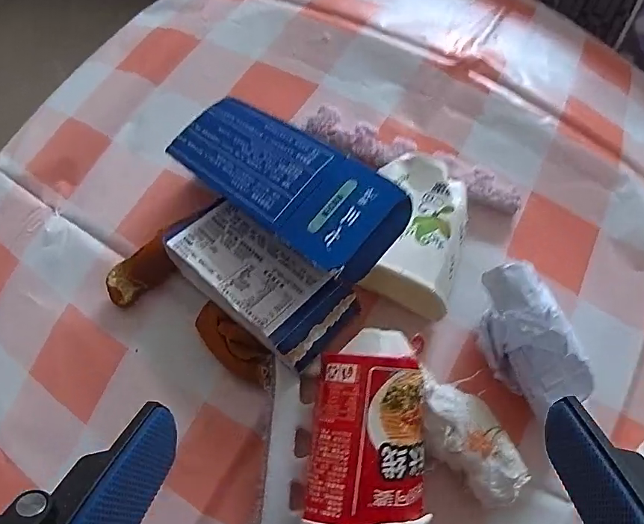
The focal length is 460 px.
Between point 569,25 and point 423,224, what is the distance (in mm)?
314

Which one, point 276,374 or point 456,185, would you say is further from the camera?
point 456,185

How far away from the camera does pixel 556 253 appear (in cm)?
27.3

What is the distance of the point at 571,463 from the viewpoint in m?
0.084

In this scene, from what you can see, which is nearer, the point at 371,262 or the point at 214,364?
the point at 371,262

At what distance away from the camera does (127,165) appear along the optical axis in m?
0.303

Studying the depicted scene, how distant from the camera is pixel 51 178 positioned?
0.300m

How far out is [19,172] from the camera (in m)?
0.303

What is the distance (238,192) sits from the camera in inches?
9.37

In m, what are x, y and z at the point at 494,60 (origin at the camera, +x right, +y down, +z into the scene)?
(0.135, -0.163, 0.325)

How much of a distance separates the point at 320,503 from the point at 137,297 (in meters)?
0.162

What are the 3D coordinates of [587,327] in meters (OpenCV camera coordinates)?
(0.167, 0.040, 0.254)

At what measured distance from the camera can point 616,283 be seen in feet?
0.862

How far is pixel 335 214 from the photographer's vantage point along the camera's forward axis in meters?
0.214

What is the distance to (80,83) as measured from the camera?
1.107 feet

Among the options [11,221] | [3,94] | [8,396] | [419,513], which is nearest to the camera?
[419,513]

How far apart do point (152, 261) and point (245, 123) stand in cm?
9.6

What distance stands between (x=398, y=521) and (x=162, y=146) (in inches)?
10.94

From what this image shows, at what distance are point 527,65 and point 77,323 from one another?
384mm

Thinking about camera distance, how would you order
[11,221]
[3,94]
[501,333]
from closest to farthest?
1. [501,333]
2. [11,221]
3. [3,94]

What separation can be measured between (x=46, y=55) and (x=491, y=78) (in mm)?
856

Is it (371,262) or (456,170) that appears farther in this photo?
(456,170)

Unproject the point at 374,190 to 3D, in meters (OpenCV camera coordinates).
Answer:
(0.024, -0.034, 0.214)
